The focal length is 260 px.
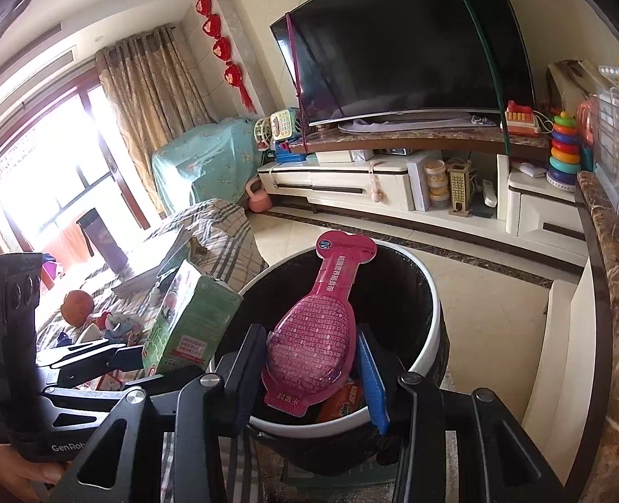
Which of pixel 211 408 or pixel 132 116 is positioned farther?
pixel 132 116

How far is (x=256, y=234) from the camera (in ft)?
5.36

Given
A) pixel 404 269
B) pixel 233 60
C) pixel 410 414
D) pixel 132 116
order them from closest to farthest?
pixel 410 414
pixel 404 269
pixel 233 60
pixel 132 116

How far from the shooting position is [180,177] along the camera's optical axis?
5.591ft

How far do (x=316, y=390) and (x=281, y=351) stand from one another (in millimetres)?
24

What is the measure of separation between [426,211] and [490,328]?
56.7 cm

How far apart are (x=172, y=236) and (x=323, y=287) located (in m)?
0.50

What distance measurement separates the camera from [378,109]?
42.37 inches

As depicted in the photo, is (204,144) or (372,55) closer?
(372,55)

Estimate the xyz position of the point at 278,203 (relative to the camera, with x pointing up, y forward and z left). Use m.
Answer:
(0.349, 1.845, 0.225)

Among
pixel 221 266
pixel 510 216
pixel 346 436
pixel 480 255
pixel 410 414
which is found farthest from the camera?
pixel 480 255

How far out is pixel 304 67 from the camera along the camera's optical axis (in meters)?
1.18

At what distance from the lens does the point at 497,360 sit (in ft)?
1.70

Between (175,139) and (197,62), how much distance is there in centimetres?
96.0

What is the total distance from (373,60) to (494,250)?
3.138 feet

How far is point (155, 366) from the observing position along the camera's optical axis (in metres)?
0.13

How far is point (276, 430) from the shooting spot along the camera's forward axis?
0.434ft

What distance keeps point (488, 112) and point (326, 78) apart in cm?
82.8

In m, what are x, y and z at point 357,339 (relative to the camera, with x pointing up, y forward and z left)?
(-0.038, 0.107, -0.021)

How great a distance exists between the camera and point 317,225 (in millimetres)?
1472

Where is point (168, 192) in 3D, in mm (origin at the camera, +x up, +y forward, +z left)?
(532, 1998, 1231)

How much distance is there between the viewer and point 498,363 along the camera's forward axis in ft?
1.67

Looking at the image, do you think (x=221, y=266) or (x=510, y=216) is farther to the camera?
(x=510, y=216)
